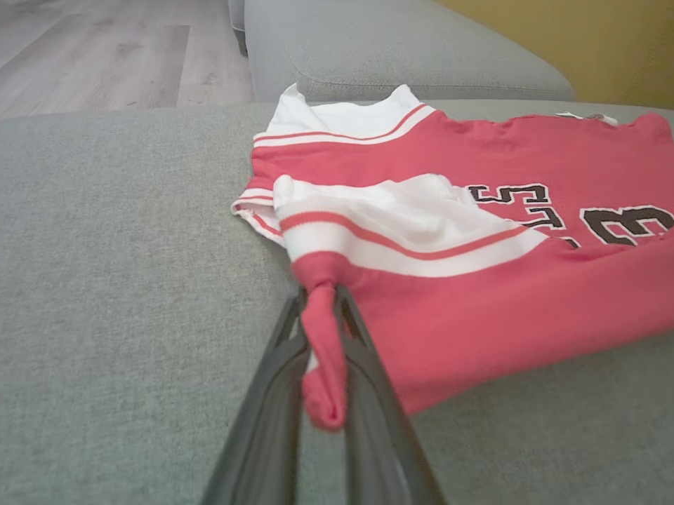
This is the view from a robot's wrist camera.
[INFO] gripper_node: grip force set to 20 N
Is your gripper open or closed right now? Closed on some fabric
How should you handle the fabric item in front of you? Grip it gently and lift it slowly so the fabric doesn't snag or stretch.
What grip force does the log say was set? 20 N
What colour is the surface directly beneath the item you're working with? Grey
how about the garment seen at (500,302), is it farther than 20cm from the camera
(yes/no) No.
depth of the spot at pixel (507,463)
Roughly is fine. I'd say 13cm.
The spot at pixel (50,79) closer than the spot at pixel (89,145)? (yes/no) No.
